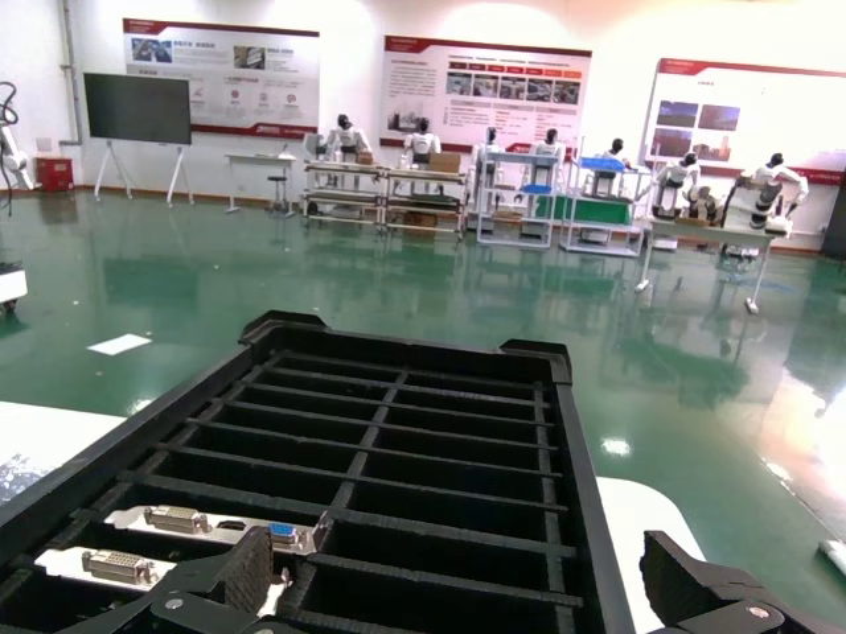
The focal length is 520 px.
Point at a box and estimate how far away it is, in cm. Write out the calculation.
Pixel: (54, 171)
Edge pixels: (54, 157), (54, 190)
Apparent span = 190 - 157 = 33 px
True span ≈ 39.4 cm
Distance = focal length × true span / apparent span = 520 × 39.4 / 33 = 620.8 cm
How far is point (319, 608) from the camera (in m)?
0.28
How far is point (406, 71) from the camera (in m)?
6.01
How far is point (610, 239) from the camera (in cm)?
605.2
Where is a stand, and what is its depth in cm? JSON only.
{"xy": [110, 148], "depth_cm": 634.7}
